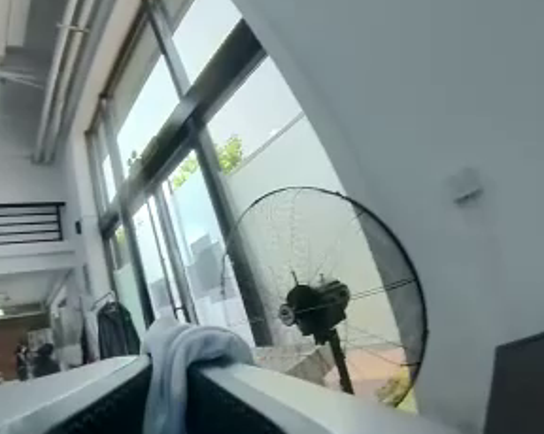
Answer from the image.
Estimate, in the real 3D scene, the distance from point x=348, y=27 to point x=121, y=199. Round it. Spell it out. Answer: Two hundred ninety-five centimetres
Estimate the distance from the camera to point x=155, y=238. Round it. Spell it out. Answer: Two hundred sixty-four centimetres
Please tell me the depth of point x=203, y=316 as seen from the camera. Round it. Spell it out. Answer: Two hundred twenty-nine centimetres
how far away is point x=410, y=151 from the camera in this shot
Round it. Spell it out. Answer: One hundred centimetres
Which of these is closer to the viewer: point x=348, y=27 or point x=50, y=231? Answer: Point x=348, y=27
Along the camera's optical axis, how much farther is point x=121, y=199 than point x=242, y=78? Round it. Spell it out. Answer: One hundred fifteen centimetres
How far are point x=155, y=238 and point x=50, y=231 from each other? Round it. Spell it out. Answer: Three hundred six centimetres
